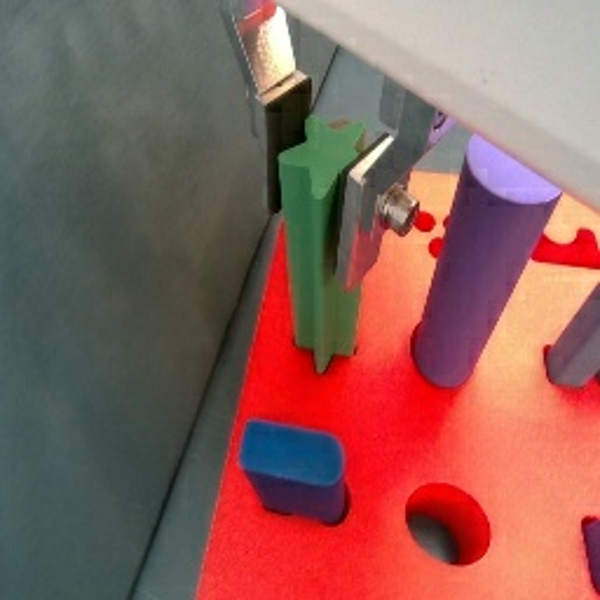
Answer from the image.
**The short blue block at (301, 467) or the board at (376, 434): which one is nearer the camera?**
short blue block

**Estimate the depth separation of pixel (125, 362) relative to pixel (296, 535). (in m) Leave out the unit.**
0.054

**closer to camera: pixel (326, 521) or pixel (516, 219)?**
pixel (516, 219)

**Out of pixel (437, 458) and pixel (296, 200), which one is the farther away?**
pixel (437, 458)

**I'm wondering how far the short blue block at (301, 467) is from the board at (376, 434). (in m) Leave out the unit.**
0.062

**how far away is pixel (352, 345) from the camera in this shot
(in m) Leave out the unit.**
0.198

**How far off is pixel (296, 200) from pixel (352, 345) (m)? Leave out the unit.**
0.080

